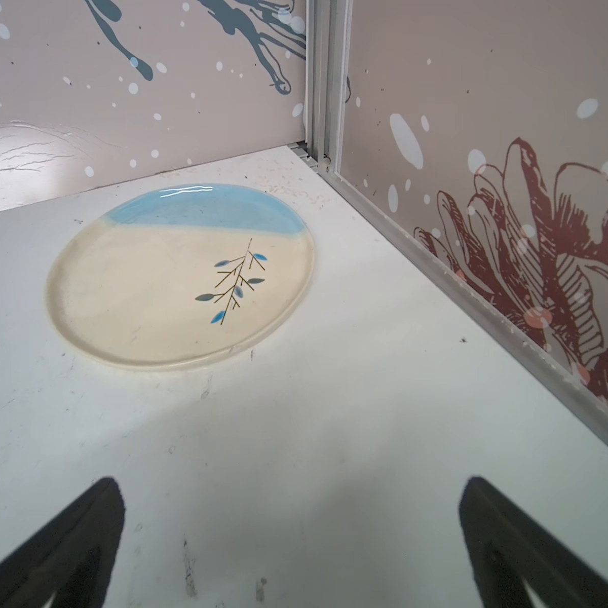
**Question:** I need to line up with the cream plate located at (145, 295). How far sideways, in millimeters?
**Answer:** About 112 mm to the left.

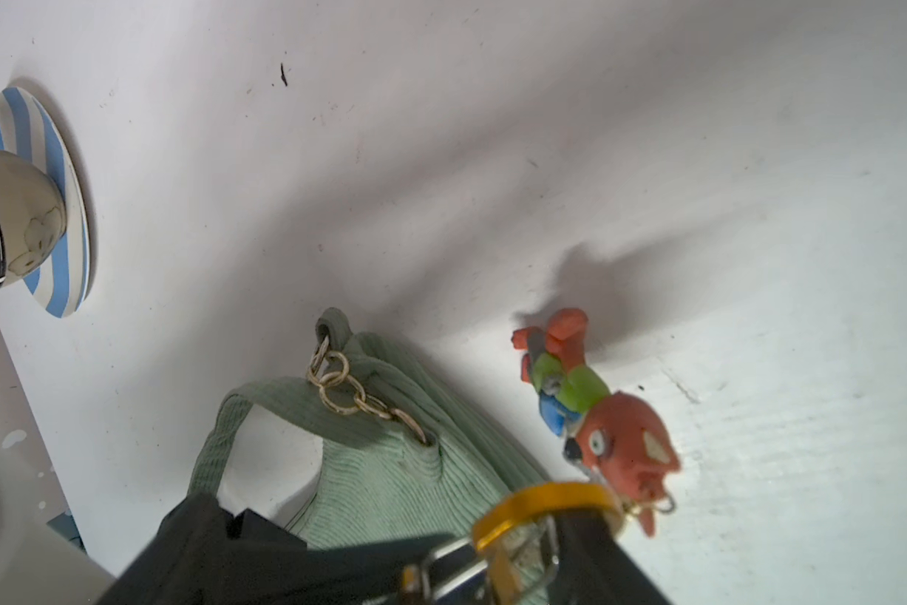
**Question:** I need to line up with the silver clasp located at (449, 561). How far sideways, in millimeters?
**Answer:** About 14 mm to the right.

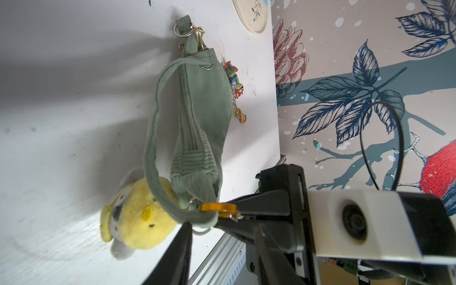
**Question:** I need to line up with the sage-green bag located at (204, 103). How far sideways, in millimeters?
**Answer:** About 28 mm to the left.

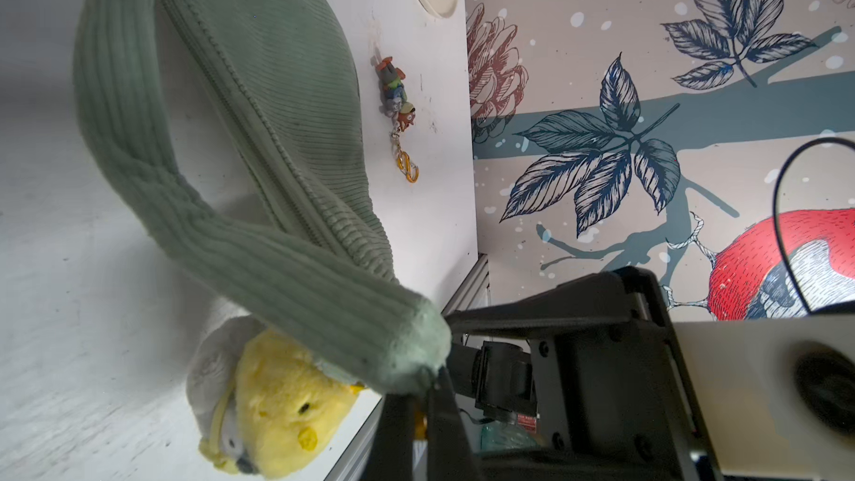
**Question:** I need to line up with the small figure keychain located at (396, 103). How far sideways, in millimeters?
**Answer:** About 29 mm to the left.

